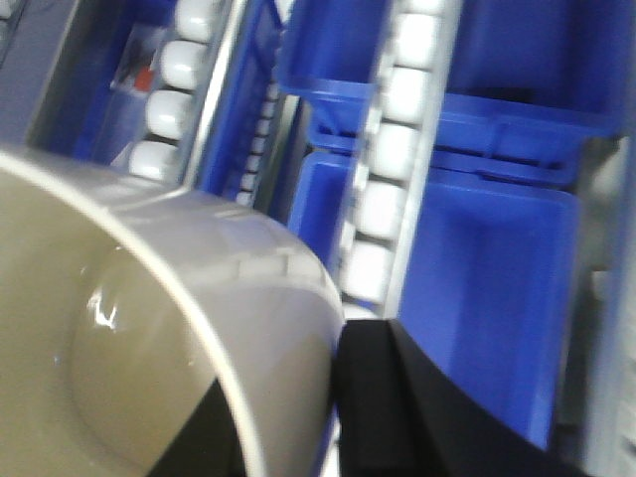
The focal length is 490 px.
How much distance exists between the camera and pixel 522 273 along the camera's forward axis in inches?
28.36

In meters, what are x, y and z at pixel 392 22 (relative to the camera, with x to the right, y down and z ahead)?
(0.046, -0.124, 0.308)

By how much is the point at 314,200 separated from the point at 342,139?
0.309 ft

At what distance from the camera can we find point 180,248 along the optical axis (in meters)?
0.080

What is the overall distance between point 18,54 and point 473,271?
24.43 inches

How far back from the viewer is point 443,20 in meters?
0.297

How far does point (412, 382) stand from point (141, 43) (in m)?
0.917

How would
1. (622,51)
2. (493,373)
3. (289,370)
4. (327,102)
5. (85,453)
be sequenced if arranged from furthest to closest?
(493,373) > (327,102) > (622,51) > (85,453) > (289,370)

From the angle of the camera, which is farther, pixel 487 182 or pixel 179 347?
pixel 487 182

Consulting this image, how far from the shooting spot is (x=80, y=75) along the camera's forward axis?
31.2cm

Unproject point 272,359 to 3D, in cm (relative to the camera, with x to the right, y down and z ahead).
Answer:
(-0.8, 2.3, 8.3)

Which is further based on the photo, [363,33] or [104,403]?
[363,33]

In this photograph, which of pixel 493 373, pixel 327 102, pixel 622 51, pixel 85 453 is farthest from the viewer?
pixel 493 373

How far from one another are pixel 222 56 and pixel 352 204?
0.133 metres

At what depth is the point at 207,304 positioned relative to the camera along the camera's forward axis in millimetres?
73

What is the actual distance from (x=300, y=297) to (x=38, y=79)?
28.1 cm

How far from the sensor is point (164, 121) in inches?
11.88

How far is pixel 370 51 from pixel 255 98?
236mm

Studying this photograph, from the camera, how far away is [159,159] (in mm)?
297

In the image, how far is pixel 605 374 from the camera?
0.234 metres

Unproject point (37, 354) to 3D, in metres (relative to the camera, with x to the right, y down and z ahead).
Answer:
(-0.084, 0.040, 0.150)

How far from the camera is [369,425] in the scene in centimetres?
8.4

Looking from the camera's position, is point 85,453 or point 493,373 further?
point 493,373
